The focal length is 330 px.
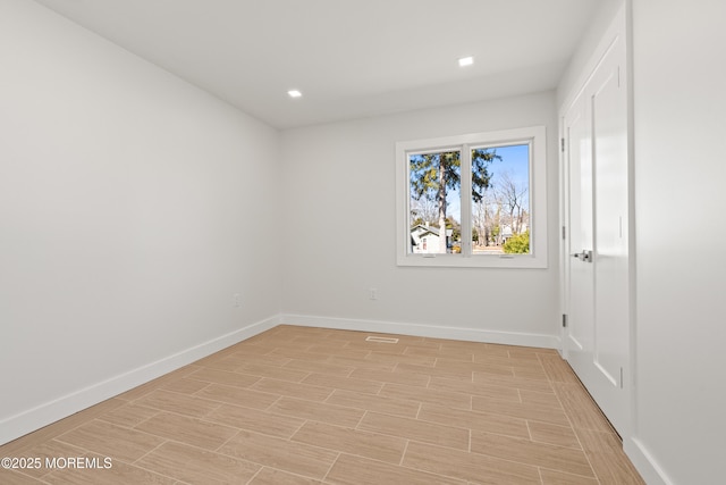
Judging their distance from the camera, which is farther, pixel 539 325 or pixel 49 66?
pixel 539 325

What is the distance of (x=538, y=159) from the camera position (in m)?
3.26

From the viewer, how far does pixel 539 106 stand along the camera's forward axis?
10.7ft

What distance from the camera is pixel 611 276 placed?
185 centimetres

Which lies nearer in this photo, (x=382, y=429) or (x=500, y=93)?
(x=382, y=429)

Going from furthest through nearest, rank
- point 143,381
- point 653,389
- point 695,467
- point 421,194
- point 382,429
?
point 421,194, point 143,381, point 382,429, point 653,389, point 695,467

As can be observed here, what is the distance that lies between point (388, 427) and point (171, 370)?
195cm

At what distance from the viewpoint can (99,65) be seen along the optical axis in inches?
90.4

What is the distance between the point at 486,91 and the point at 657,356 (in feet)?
8.81

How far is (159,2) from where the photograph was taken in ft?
6.60

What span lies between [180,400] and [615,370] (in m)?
2.68

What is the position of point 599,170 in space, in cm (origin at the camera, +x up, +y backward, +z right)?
(44, -203, 146)

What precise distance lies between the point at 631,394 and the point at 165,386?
2.92 metres

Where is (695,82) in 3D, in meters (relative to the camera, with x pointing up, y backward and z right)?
(0.55, -1.14, 1.15)

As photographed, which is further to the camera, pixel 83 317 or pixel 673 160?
pixel 83 317

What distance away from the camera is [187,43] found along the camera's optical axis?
2.43m

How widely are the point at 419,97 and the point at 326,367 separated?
275cm

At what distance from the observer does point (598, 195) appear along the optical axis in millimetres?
2062

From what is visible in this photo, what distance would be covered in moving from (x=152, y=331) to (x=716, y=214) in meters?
3.31

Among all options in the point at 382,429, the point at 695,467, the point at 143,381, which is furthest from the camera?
the point at 143,381

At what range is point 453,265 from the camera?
3.57 meters

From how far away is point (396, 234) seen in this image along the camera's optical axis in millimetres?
3785

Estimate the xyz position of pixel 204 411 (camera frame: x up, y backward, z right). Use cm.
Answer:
(-106, -207, -100)
